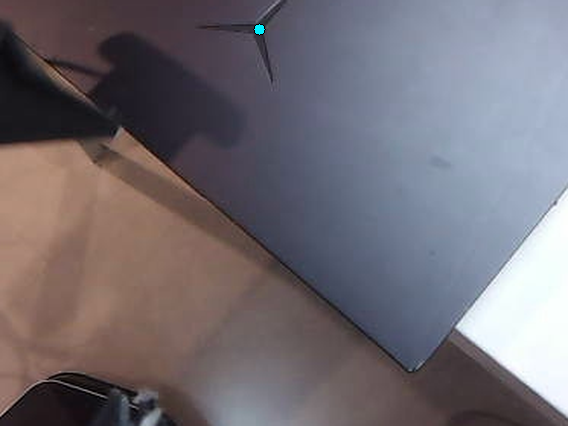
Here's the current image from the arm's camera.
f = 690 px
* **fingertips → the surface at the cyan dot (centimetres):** 32.1
